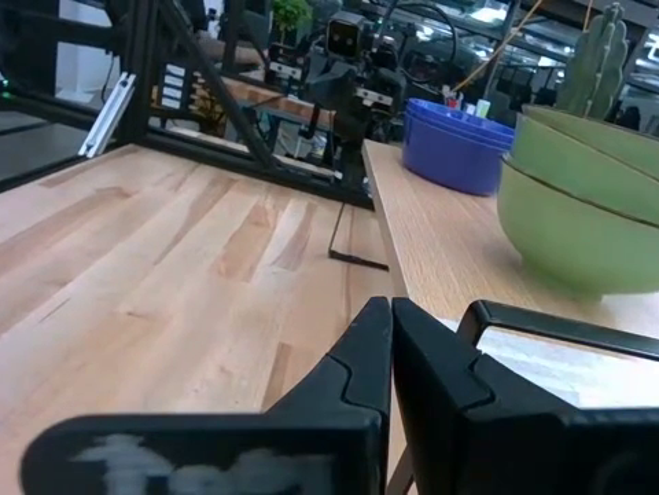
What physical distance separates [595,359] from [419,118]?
29.6cm

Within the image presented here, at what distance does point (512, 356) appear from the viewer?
4.40 inches

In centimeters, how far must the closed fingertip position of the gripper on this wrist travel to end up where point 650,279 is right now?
16.1

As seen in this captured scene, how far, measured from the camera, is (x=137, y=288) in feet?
1.293

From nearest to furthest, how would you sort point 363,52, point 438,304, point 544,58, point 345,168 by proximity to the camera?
point 438,304 < point 363,52 < point 345,168 < point 544,58

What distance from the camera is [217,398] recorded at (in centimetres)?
30.4

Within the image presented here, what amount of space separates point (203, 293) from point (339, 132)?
1.255 ft

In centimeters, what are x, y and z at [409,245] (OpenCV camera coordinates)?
(4.4, -0.1, 23.8)

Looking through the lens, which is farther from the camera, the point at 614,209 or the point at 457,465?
the point at 614,209

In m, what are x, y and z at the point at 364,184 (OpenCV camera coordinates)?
(0.061, -0.106, 0.755)

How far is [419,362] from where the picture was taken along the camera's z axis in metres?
0.076

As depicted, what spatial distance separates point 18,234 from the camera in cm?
42.2

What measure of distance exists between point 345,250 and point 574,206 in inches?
15.25

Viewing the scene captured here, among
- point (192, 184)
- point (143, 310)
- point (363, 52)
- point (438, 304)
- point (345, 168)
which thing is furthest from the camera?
point (345, 168)

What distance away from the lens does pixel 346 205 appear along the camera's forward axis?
2.459ft

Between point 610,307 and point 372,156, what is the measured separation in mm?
255

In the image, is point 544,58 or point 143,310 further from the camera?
point 544,58

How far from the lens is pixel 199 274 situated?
0.440 meters

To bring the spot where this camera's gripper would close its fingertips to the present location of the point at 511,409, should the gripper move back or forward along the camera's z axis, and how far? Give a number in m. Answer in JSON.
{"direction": "back", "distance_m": 0.052}

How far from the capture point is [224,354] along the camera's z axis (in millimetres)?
345

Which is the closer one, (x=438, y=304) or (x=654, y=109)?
(x=438, y=304)

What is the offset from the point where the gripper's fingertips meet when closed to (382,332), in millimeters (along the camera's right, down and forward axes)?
(-8, -2, -25)

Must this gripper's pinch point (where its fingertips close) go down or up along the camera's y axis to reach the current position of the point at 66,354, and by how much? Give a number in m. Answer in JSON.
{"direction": "down", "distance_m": 0.053}

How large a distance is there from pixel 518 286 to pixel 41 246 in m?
0.402

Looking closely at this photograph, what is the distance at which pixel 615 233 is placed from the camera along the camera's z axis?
0.191m

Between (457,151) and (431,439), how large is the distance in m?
0.325

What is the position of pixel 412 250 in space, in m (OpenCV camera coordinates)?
(0.043, 0.002, 0.230)
